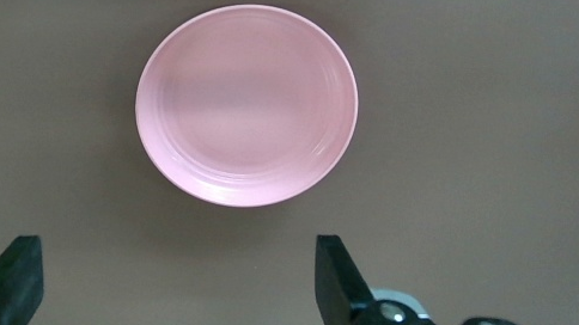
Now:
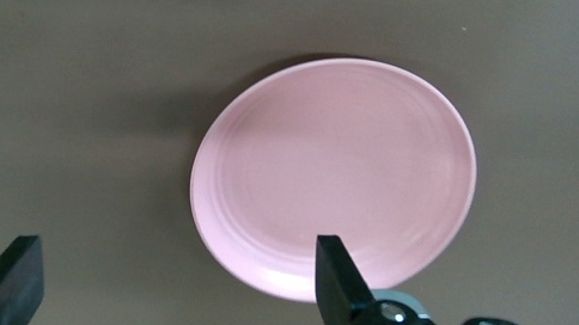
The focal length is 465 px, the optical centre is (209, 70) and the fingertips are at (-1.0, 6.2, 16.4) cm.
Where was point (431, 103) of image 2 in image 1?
[316, 37]
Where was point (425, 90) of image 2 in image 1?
[309, 27]
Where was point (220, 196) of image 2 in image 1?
[167, 129]
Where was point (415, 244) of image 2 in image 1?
[323, 154]
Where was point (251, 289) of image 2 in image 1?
[206, 203]
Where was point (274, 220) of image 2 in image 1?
[213, 145]
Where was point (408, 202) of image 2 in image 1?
[314, 121]
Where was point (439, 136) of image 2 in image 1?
[327, 64]
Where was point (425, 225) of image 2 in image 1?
[328, 137]
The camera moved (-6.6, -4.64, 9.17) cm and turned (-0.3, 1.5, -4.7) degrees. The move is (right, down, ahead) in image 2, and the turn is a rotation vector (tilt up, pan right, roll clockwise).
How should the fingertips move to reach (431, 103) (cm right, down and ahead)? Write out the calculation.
In image 1: (316, 37)
Lens distortion: small
With the camera's turn undone = (316, 37) rotated by (0.3, -1.5, 4.7) degrees = (306, 43)
Shift in x = 306 - 431 = -125 px
Pixels from centre = 306 - 209 = 97 px
Depth = (focal length * move right - pixels from centre * move ahead) / shift = (465 * (-6.6) - 97 * 9.17) / (-125) = (-3069 - 889.49) / (-125) = -3958.49 / (-125) = 31.7 cm
Right of the camera = (x - centre x) * depth / focal length = (431 - 209) * 31.7 / 465 = 15.1 cm
Down from the camera = (y - centre y) * depth / focal length = (103 - 70) * 31.7 / 465 = 2.2 cm
Offset = (right, down, depth) - fingertips = (15.1, 2.2, 31.7) - (-1.0, 6.2, 16.4) = (16.1, -4.0, 15.3) cm
Would closing now pinch that exact spot? no
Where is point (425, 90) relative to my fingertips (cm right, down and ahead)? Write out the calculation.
In image 1: (309, 27)
Lens distortion: small
With the camera's turn undone = (309, 27) rotated by (0.3, -1.5, 4.7) degrees = (300, 33)
Shift in x = 300 - 425 = -125 px
Pixels from centre = 300 - 209 = 91 px
Depth = (focal length * move right - pixels from centre * move ahead) / shift = (465 * (-6.6) - 91 * 9.17) / (-125) = (-3069 - 834.47) / (-125) = -3903.47 / (-125) = 31.2 cm
Right of the camera = (x - centre x) * depth / focal length = (425 - 209) * 31.2 / 465 = 14.5 cm
Down from the camera = (y - centre y) * depth / focal length = (90 - 70) * 31.2 / 465 = 1.3 cm
Offset = (right, down, depth) - fingertips = (14.5, 1.3, 31.2) - (-1.0, 6.2, 16.4) = (15.5, -4.9, 14.8) cm
Would closing now pinch that exact spot? no
